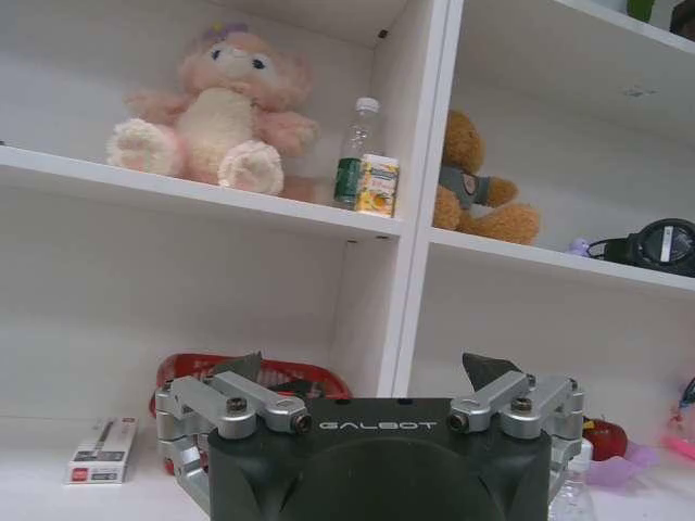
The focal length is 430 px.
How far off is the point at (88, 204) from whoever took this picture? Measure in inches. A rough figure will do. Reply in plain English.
In this image, the depth of the point at (88, 204) is roughly 25 in.
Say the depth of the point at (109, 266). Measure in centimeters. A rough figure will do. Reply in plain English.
The point at (109, 266) is at a depth of 63 cm.
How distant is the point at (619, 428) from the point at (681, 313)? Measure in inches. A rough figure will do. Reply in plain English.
The actual distance between the point at (681, 313) and the point at (619, 428) is close to 15 in.
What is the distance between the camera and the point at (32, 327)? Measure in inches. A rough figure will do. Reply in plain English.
From the viewpoint of this photo, the point at (32, 327) is 24 in away.
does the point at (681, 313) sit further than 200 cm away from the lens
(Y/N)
N.
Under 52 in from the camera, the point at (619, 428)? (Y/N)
Y.
